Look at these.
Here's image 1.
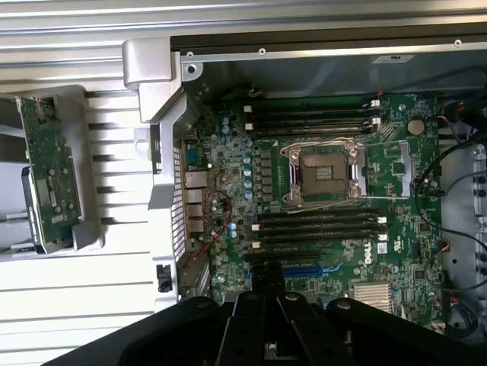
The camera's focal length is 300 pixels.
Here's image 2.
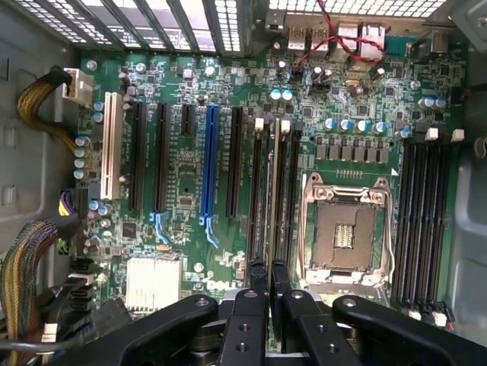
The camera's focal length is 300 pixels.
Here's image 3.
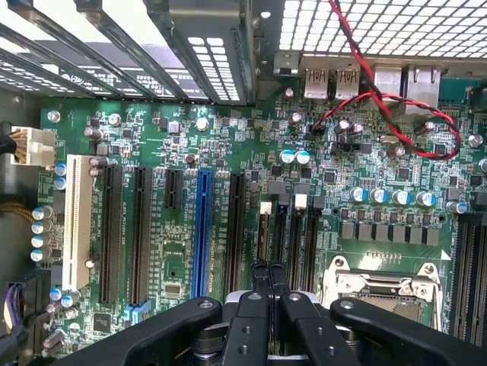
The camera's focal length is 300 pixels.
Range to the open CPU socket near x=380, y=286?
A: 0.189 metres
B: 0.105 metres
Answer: A: 0.189 metres
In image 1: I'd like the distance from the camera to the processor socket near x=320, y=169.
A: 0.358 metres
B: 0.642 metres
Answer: A: 0.358 metres
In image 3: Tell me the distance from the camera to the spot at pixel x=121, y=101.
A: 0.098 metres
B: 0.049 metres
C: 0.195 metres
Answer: C: 0.195 metres
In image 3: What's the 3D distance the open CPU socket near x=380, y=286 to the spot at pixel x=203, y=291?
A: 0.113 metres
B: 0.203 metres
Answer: A: 0.113 metres
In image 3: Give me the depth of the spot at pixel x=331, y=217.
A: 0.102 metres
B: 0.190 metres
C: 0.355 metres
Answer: B: 0.190 metres
